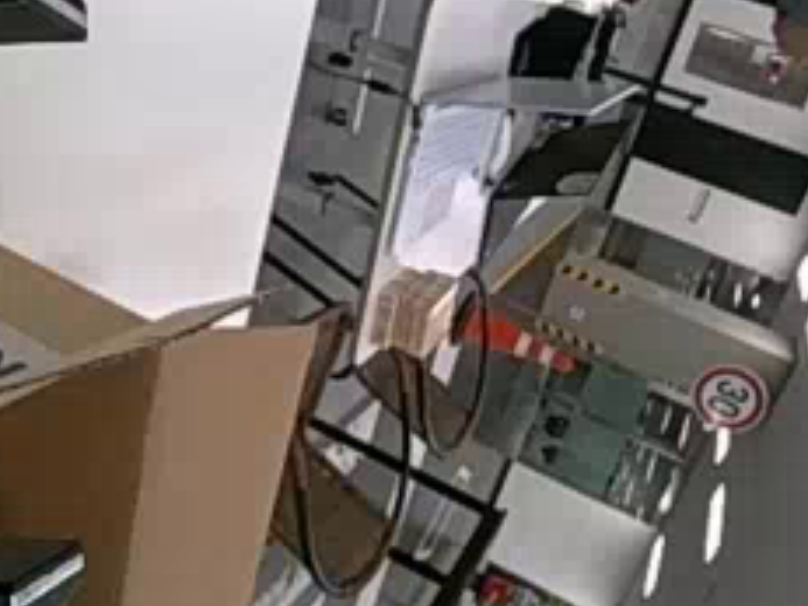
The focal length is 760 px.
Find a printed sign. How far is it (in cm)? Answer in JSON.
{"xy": [732, 397], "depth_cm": 470.1}
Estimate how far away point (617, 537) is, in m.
10.108
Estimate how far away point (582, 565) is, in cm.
1017.6
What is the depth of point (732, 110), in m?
9.238
